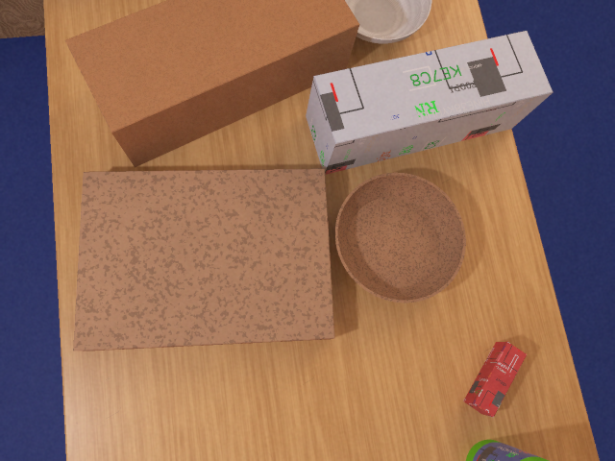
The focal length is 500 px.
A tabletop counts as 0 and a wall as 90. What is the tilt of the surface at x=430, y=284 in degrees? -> About 59°.
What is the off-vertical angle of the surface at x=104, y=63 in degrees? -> About 90°.
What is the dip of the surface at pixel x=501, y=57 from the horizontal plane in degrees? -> About 0°.
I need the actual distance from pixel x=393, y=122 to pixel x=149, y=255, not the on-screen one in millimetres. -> About 262 mm.
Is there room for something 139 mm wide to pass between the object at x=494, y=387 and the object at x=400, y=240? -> No.
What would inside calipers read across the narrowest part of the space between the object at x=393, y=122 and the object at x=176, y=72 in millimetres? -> About 28 mm.
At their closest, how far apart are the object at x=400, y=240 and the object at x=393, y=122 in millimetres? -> About 25 mm.
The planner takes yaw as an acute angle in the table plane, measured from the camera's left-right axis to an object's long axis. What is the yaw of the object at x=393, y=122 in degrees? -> About 16°.
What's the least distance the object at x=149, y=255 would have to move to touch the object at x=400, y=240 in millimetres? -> About 6 mm.
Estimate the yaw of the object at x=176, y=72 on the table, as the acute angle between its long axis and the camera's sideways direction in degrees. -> About 29°.
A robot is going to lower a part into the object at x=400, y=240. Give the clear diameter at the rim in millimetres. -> About 128 mm.
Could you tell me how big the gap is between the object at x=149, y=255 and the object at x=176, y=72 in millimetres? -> About 16 mm.
